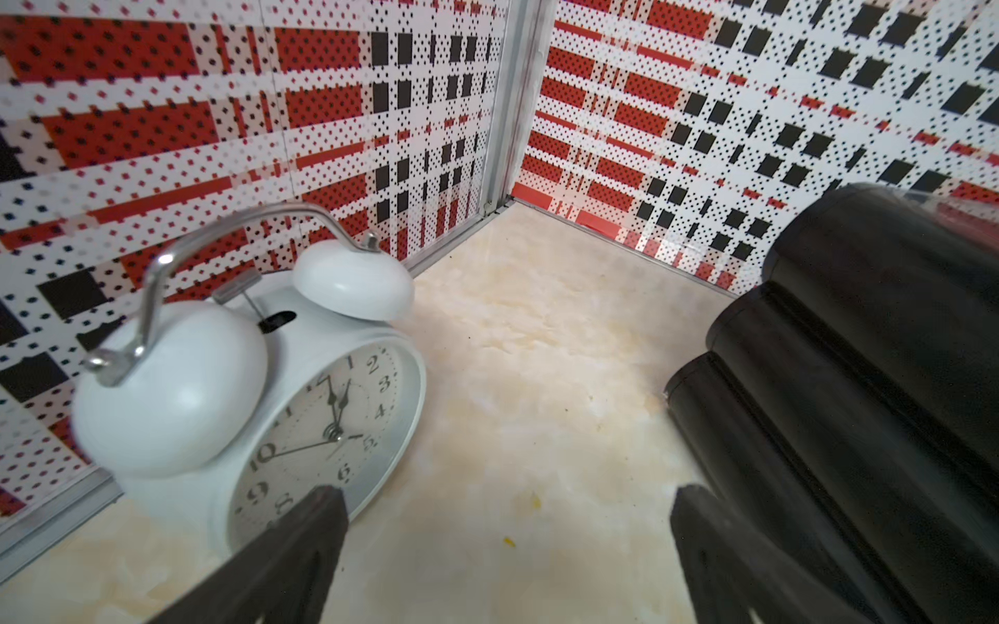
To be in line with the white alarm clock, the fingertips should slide 8 cm to the left.
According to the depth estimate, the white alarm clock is 10 cm from the camera.
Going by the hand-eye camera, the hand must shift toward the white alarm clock up.
